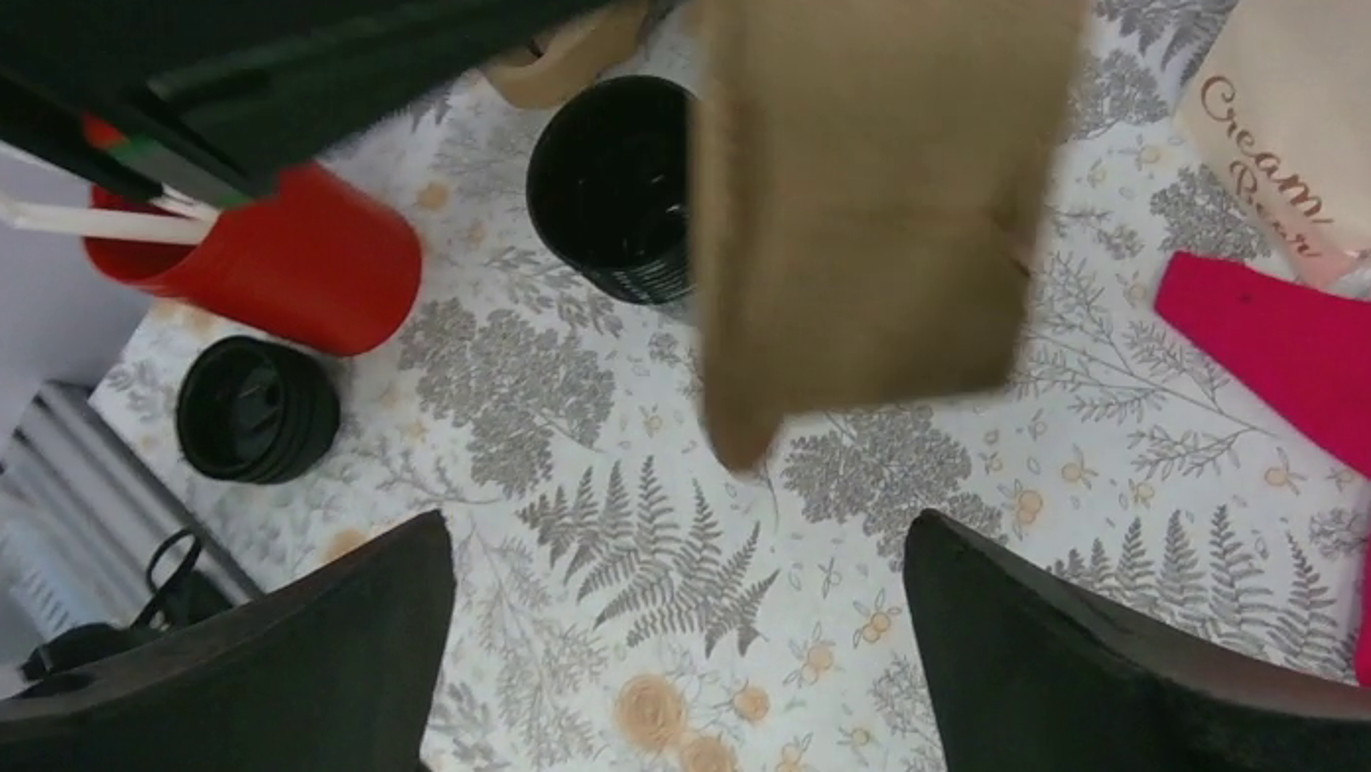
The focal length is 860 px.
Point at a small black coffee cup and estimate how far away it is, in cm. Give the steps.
Pixel: (607, 160)
Edges: (607, 292), (609, 79)
Span in the image = sqrt((609 - 607)**2 + (292 - 79)**2) = 213 px
True span ~ 9.3 cm
Depth = focal length * true span / span in the image = 860 * 9.3 / 213 = 37.5 cm
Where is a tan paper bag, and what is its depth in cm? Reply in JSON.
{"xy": [1344, 121], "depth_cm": 31.6}
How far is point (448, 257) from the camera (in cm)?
54.6
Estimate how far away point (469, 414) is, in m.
0.52
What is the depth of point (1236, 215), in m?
0.41
